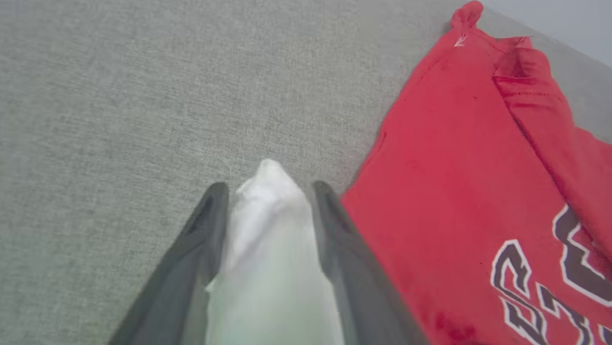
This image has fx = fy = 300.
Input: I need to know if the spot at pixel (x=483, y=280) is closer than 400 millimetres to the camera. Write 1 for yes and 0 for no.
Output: 1
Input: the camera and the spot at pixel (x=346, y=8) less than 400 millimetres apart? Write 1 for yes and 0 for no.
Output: 1
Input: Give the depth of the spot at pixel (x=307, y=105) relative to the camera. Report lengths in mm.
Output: 189 millimetres
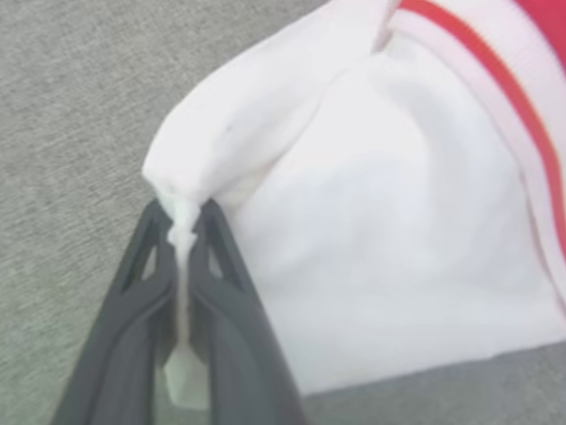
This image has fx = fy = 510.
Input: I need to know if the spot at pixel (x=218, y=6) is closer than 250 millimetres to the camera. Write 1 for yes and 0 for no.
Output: 1
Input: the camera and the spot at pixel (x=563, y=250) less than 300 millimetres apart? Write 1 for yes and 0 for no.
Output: 1
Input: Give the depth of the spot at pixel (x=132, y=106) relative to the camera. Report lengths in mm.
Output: 142 millimetres
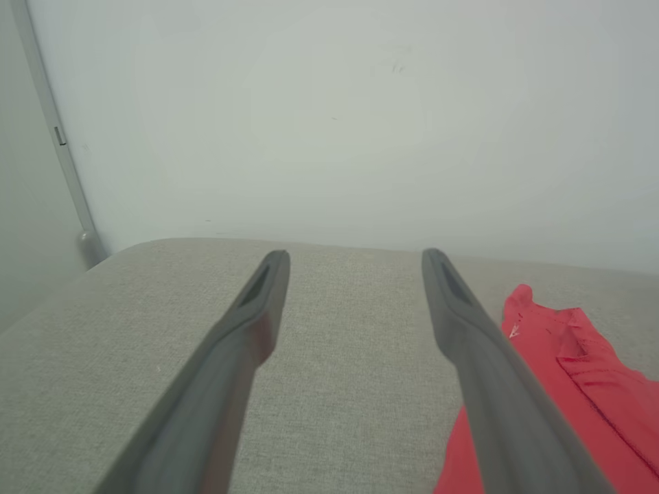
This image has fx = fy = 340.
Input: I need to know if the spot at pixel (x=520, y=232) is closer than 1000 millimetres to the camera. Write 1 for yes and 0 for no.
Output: 1
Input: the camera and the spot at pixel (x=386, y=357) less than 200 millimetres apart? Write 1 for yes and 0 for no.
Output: 0
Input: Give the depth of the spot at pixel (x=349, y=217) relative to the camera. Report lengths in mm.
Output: 701 millimetres
